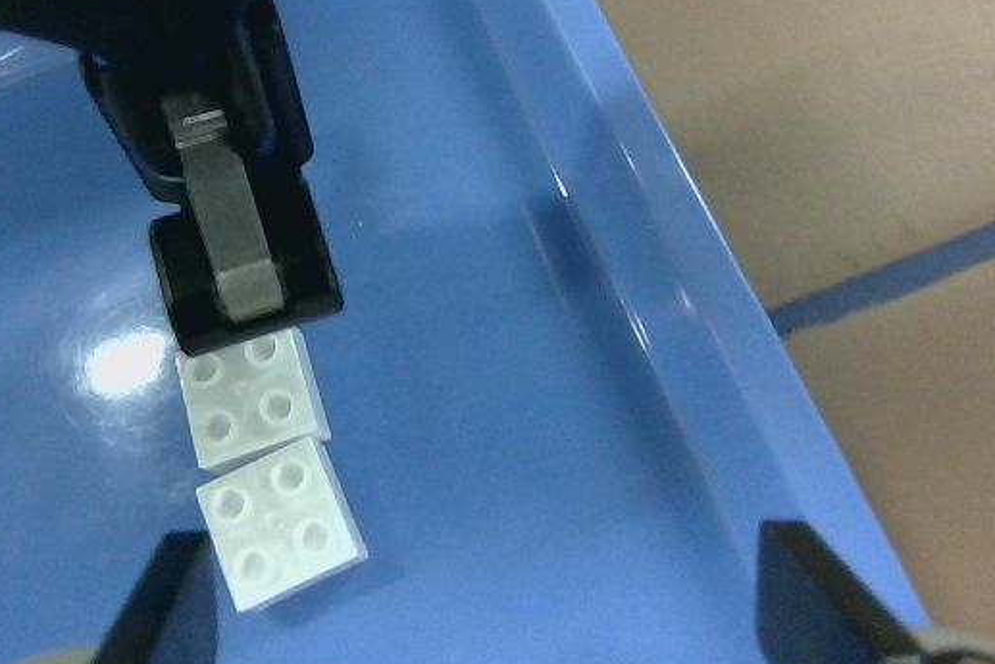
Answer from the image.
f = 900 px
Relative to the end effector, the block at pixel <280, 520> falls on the left.
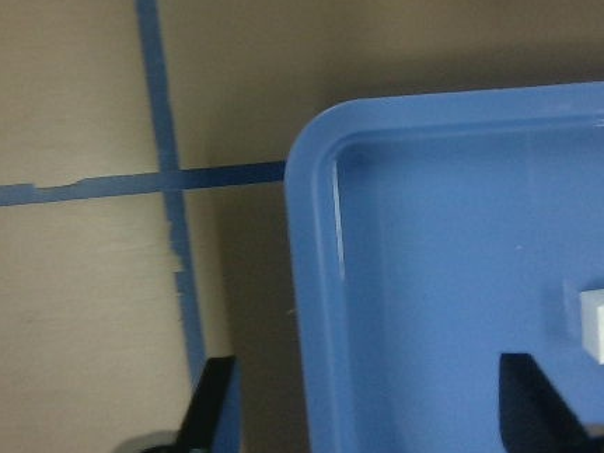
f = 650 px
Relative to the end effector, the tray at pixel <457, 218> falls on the right.
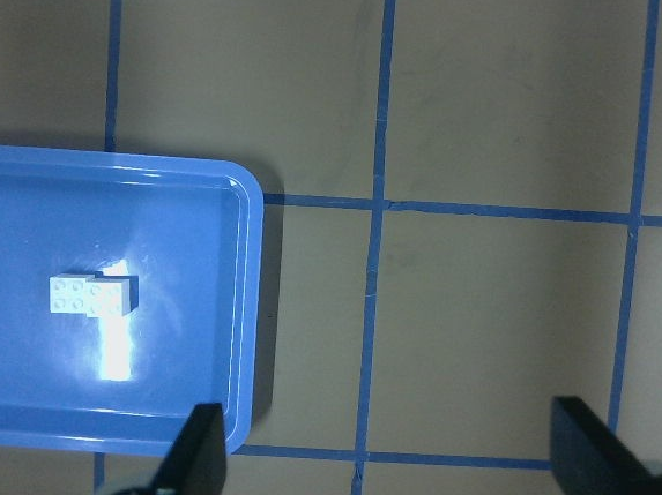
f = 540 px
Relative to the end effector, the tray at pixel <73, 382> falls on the left.
